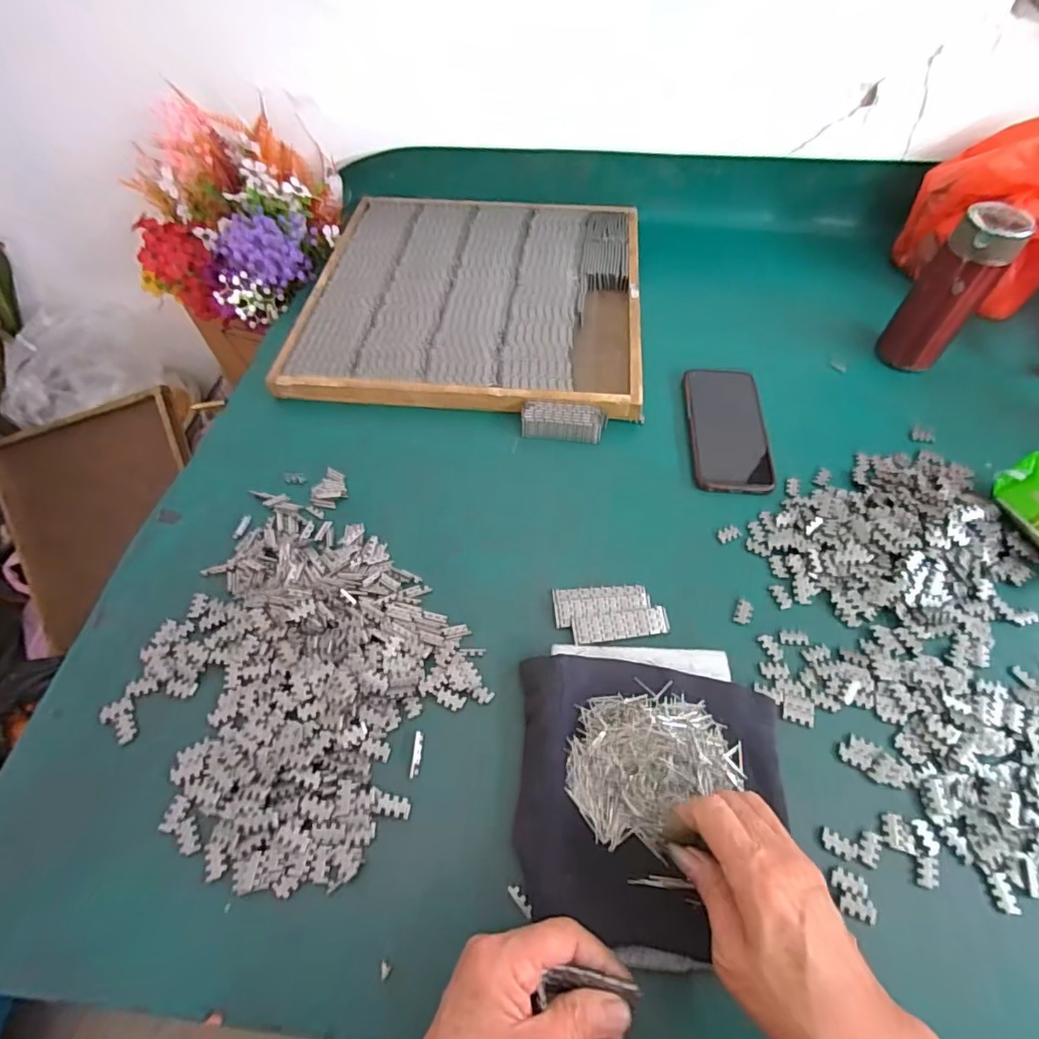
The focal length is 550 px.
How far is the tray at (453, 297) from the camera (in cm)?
69.3
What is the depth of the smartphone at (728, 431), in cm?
57.1
